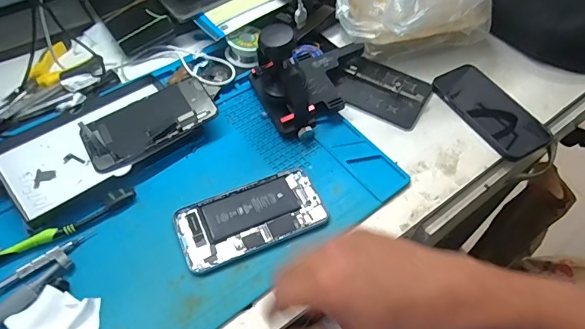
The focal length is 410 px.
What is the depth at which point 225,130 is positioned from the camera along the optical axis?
493 millimetres

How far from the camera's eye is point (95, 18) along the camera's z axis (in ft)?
1.956

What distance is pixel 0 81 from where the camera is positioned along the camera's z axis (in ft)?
1.753

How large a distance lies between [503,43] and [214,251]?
515 mm

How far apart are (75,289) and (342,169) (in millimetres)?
292

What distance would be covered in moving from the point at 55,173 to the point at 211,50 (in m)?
0.246

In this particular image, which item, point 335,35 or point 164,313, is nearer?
point 164,313

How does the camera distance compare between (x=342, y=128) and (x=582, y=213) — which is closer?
(x=342, y=128)

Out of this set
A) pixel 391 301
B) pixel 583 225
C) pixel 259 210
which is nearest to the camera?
pixel 391 301

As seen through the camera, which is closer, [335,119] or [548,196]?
[335,119]

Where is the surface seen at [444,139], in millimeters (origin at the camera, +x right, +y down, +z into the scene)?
(188, -30, 507)

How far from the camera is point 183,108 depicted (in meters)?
0.471

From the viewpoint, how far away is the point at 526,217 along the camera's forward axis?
91.5 centimetres

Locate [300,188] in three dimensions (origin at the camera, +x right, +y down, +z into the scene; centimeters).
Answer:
(0.9, 2.6, 44.7)

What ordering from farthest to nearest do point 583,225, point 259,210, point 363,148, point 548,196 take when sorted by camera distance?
point 583,225 → point 548,196 → point 363,148 → point 259,210

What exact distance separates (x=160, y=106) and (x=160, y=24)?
0.160 meters

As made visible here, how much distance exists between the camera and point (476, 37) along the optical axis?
0.566 m

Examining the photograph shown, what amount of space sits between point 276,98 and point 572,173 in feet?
4.295

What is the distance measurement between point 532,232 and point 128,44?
897 millimetres

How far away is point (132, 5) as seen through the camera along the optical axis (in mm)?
587

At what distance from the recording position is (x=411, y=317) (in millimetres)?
261

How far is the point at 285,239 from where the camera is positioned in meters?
0.408

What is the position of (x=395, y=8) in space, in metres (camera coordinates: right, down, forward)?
(0.124, -0.188, 0.494)
